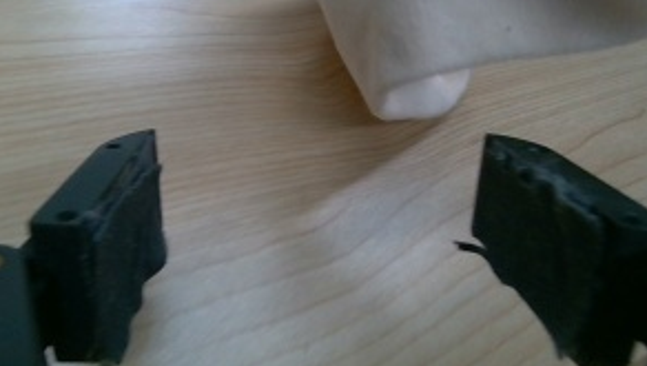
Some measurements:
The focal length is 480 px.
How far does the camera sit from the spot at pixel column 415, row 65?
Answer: I'd say 0.132m.
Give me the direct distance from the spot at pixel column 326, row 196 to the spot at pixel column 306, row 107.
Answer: I get 0.034m.
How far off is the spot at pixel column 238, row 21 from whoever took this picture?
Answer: It's 0.172m away.
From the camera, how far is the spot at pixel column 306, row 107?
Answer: The depth is 0.160m.
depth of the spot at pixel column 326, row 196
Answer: It's about 0.144m away.
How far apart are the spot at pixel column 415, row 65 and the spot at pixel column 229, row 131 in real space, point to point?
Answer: My estimate is 0.057m.
